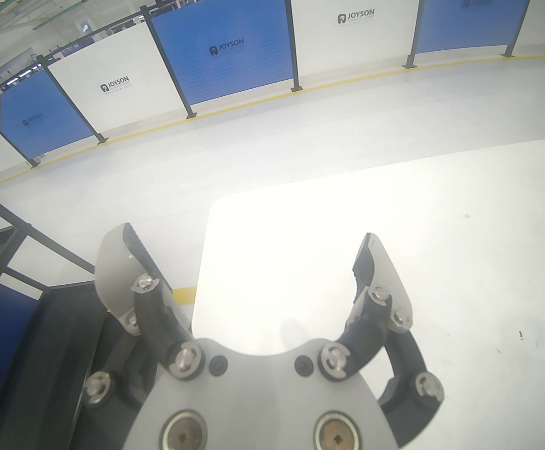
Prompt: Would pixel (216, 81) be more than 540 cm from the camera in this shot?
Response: No

